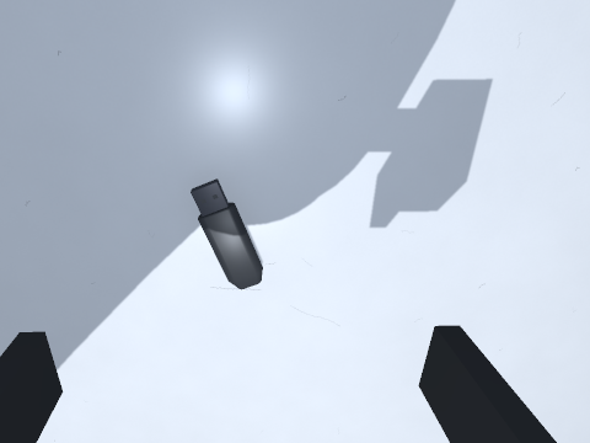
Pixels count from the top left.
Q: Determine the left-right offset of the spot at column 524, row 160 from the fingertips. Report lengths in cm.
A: Should be 11.9 cm to the right.
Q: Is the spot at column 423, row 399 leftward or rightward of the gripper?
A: My answer: right.
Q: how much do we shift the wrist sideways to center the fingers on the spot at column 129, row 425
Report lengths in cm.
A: Maybe 6.4 cm to the left.
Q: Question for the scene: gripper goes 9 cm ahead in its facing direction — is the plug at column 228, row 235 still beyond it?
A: no
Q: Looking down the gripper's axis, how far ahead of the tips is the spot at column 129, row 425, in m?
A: It's 0.068 m.
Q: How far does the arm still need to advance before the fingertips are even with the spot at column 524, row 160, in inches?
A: 2.8 in more.
